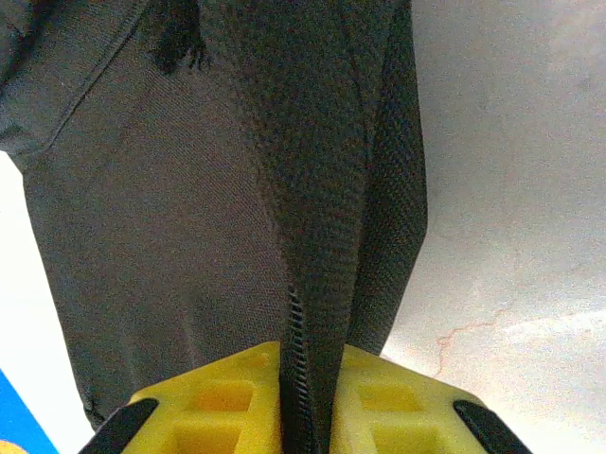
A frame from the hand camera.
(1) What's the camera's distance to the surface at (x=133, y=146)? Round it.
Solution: 0.17 meters
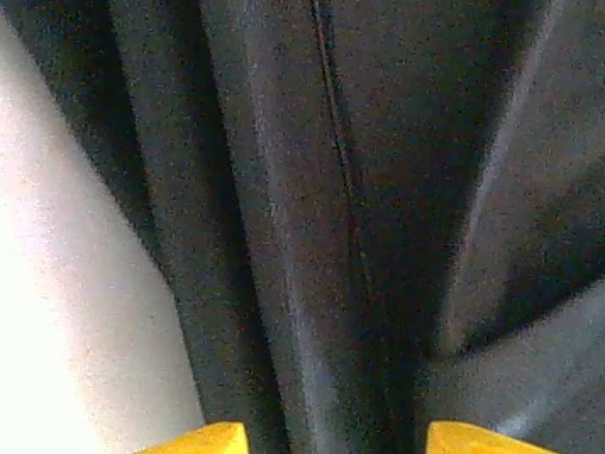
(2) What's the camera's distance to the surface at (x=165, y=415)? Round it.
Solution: 0.15 meters
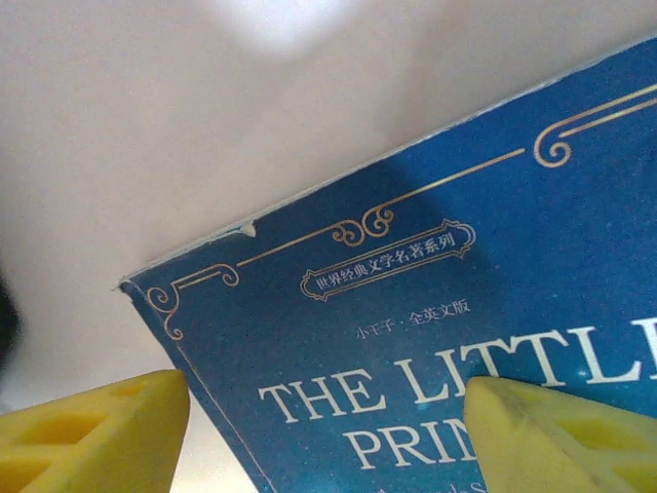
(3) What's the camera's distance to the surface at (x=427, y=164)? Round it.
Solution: 0.08 meters
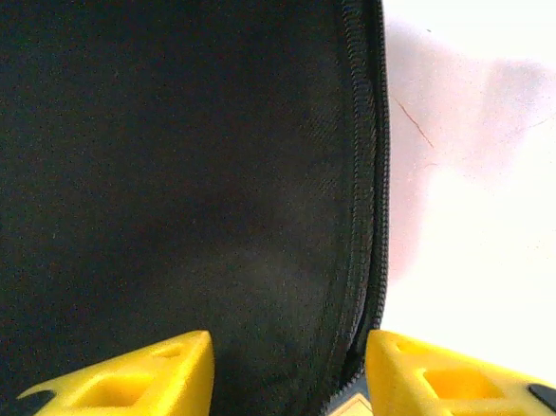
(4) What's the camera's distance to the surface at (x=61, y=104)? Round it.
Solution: 0.17 meters
